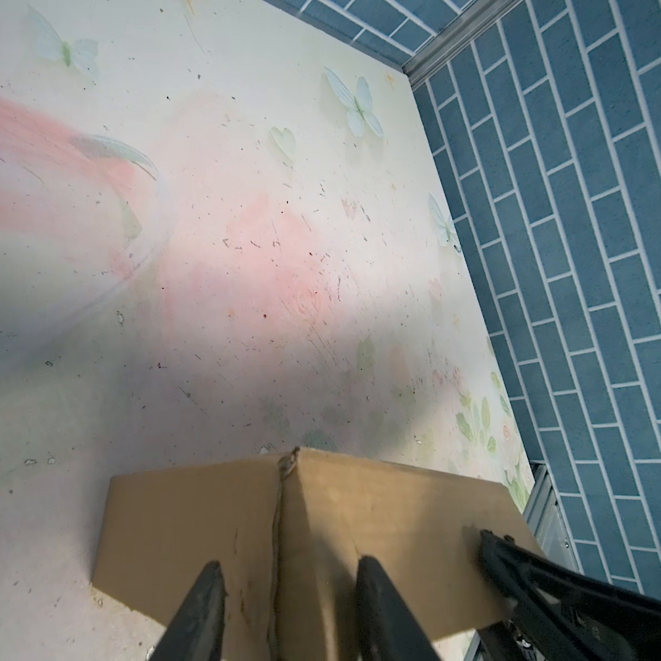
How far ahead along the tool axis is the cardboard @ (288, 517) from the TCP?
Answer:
0.005 metres
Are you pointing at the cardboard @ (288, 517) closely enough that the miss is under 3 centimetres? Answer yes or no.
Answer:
Yes
